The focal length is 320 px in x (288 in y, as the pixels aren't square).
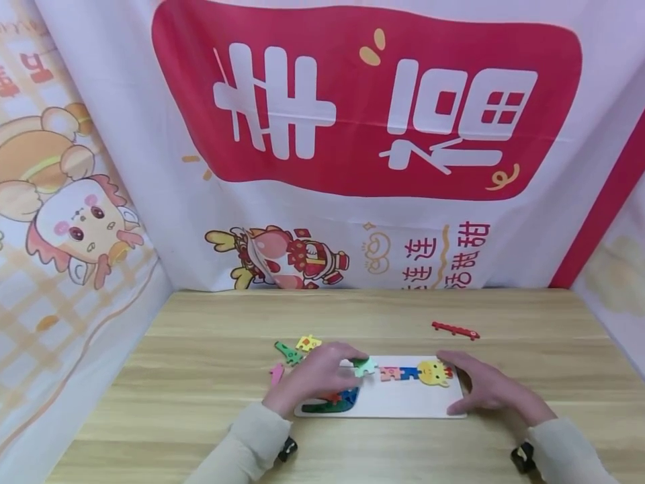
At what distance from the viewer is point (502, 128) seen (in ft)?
1.696

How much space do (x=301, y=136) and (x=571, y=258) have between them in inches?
26.64

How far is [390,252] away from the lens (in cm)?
72.0

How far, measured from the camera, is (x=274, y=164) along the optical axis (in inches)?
24.36

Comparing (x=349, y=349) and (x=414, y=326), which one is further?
(x=414, y=326)

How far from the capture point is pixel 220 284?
0.870m

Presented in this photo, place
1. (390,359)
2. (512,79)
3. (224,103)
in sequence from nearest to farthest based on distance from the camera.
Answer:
(512,79) → (224,103) → (390,359)

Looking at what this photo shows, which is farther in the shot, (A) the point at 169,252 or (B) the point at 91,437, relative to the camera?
(A) the point at 169,252

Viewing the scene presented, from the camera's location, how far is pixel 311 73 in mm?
499

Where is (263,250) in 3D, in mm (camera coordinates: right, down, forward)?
(-134, 21, 761)

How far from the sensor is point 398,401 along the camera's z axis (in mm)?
570

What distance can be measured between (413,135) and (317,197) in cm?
22.1

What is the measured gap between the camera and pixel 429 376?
23.67 inches

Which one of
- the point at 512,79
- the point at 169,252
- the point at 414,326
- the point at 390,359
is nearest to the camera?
the point at 512,79

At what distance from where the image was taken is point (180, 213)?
738 mm

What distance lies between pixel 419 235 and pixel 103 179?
0.623 m

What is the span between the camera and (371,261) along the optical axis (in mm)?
743

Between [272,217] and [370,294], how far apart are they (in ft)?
1.049

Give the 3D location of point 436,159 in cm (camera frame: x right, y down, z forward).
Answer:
(20.2, -16.2, 55.5)

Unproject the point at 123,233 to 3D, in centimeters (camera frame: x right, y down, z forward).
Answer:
(-38.1, -1.7, 66.2)

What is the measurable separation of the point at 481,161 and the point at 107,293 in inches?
29.06

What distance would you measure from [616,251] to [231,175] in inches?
31.86

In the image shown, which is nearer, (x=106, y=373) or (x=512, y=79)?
(x=512, y=79)
